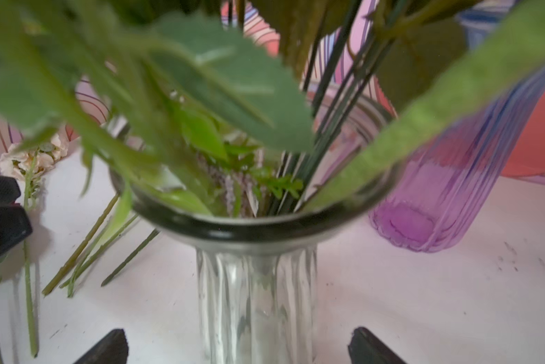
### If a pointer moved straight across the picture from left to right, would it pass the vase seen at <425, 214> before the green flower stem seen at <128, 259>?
No

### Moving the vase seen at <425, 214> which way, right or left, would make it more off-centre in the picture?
Right

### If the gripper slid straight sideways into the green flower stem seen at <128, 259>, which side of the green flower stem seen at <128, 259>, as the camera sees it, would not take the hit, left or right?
Left

